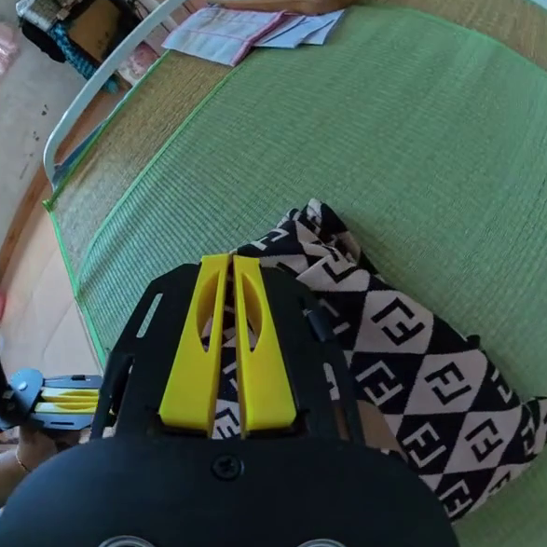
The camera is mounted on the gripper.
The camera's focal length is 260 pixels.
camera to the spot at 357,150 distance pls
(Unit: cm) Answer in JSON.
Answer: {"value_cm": 31.8}
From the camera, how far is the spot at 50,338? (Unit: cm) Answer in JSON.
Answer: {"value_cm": 167.3}
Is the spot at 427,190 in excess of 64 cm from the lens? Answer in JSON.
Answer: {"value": false}
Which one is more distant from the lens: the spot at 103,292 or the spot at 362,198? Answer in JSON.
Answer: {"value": "spot at 103,292"}
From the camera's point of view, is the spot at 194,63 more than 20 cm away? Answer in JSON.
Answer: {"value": true}
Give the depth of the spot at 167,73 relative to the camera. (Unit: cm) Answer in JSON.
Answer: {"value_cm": 52.8}
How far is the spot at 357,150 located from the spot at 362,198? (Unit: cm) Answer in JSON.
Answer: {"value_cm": 7.0}
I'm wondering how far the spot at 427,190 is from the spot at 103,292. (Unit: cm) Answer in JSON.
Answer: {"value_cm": 54.7}
